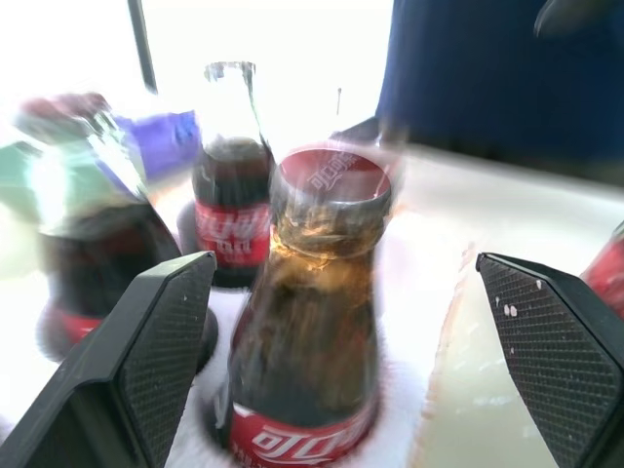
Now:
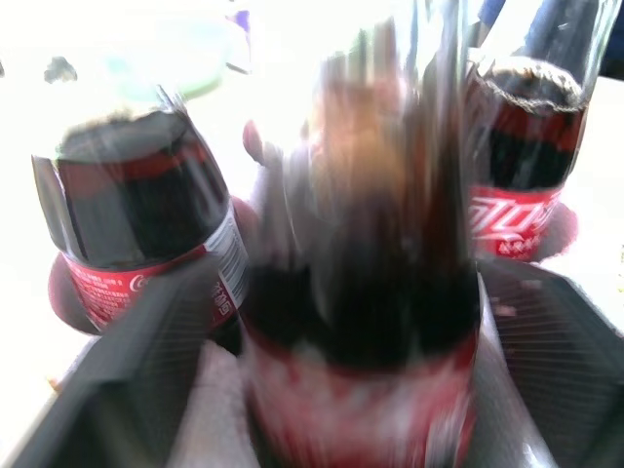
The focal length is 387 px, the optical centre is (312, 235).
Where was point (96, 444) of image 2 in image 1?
on the gripper
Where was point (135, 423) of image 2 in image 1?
on the gripper
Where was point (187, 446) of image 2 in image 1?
out of view
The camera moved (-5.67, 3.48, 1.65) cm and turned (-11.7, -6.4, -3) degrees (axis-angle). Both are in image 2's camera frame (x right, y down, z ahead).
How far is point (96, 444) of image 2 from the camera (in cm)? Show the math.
Match in image 1: it moves with the camera, so can't triangulate
Depth by eye ≈ 5.8 cm
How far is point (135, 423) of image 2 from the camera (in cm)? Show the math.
Match in image 1: it moves with the camera, so can't triangulate
Depth by eye ≈ 6.2 cm
